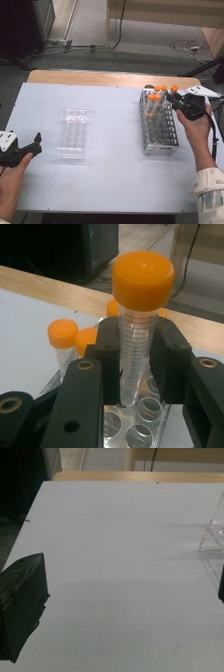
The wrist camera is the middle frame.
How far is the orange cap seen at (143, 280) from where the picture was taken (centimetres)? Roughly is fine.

6 centimetres, roughly.

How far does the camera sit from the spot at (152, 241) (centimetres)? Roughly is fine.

Close to 247 centimetres.

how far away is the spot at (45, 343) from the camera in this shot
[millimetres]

Depth: 309 millimetres.

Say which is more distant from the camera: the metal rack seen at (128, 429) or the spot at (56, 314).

The spot at (56, 314), it's more distant.

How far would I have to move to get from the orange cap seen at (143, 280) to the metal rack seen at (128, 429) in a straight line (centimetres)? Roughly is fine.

12 centimetres

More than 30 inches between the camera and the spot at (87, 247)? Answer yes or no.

yes

